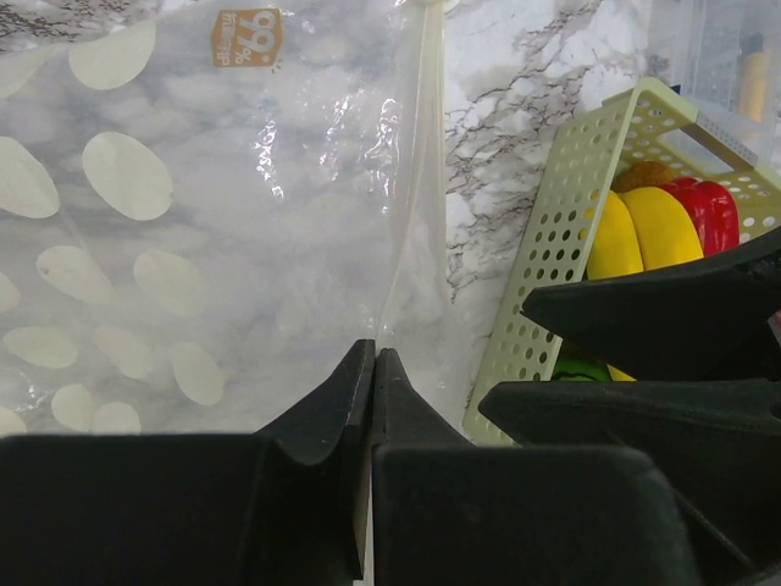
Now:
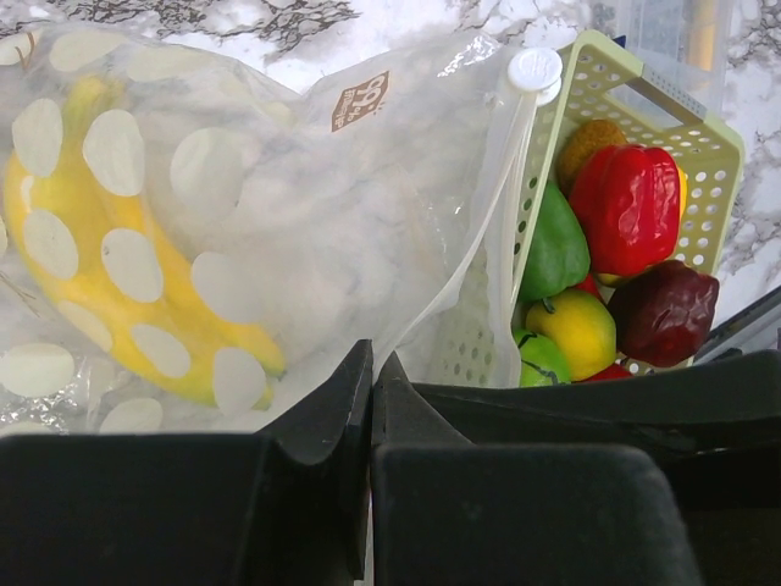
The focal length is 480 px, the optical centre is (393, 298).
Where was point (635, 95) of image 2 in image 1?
[688, 140]
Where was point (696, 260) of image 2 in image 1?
hidden
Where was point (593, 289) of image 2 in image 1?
hidden
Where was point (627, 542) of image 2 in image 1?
on the gripper
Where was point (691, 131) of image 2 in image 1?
[741, 177]
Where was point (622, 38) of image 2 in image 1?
[677, 87]
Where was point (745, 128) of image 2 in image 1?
out of view
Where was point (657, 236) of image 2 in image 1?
hidden
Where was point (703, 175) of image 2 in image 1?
[751, 220]
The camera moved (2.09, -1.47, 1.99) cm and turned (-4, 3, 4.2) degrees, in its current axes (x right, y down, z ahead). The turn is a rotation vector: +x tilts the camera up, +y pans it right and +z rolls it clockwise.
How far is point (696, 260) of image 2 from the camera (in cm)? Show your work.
Match in image 1: hidden, so can't triangulate
Estimated depth ≈ 39.8 cm
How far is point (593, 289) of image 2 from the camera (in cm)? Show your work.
Match in image 1: hidden, so can't triangulate
Estimated depth ≈ 39.5 cm
